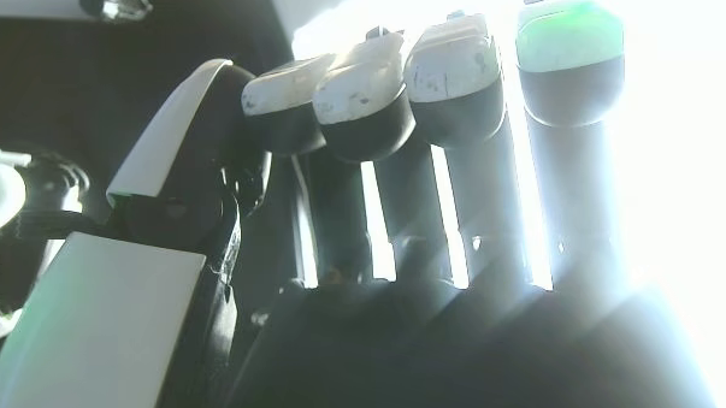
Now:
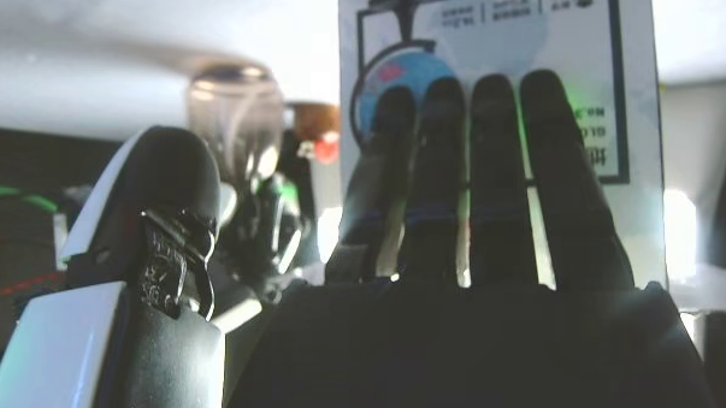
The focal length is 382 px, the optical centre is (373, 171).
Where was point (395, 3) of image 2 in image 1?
out of view
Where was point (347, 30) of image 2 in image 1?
out of view
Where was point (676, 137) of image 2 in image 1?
out of view
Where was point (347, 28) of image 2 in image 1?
out of view
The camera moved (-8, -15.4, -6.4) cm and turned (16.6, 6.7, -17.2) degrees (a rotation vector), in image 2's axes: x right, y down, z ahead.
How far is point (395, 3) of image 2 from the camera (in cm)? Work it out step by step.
Same point in image 1: out of view, so can't triangulate
Estimated depth ≈ 19.2 cm
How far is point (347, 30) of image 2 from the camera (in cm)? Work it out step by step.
Same point in image 1: out of view, so can't triangulate
Estimated depth ≈ 20.0 cm
